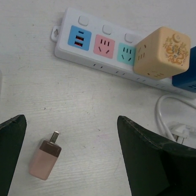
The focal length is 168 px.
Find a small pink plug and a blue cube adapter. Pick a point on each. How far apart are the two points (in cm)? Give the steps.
Small pink plug: at (45, 159), depth ≈ 20.7 cm
Blue cube adapter: at (195, 67), depth ≈ 25.9 cm
Offset in the image plane ≈ 25.7 cm
Depth offset = 25.9 - 20.7 = 5.2 cm
Total distance = √(offset in the image plane² + depth offset²) = √(25.7² + 5.2²) = 26.2 cm
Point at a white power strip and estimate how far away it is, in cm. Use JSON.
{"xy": [93, 56], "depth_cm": 26.1}
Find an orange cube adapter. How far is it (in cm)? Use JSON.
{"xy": [162, 52], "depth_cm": 22.5}
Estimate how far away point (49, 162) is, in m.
0.208
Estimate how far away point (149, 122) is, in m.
0.307
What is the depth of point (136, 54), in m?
0.277
